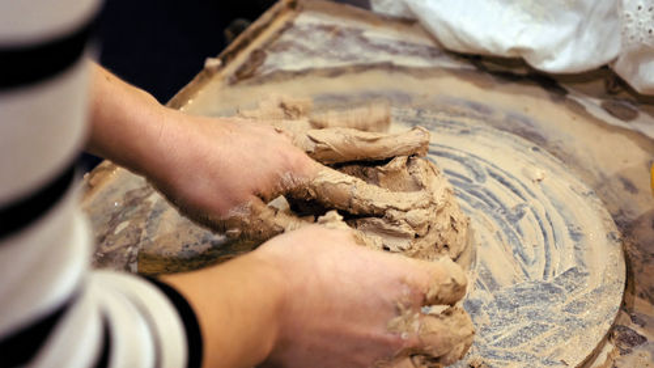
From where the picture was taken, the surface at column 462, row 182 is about twenty-eight inches away.
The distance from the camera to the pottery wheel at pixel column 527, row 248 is twenty-six inches.
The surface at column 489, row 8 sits thirty-two inches from the camera.
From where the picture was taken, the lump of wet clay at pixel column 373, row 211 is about twenty-four inches away.
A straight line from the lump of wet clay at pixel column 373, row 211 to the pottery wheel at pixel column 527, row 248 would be five inches long.
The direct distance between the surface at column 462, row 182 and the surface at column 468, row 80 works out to five inches.
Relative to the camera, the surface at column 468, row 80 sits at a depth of thirty-two inches.
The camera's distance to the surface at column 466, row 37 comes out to thirty-one inches.
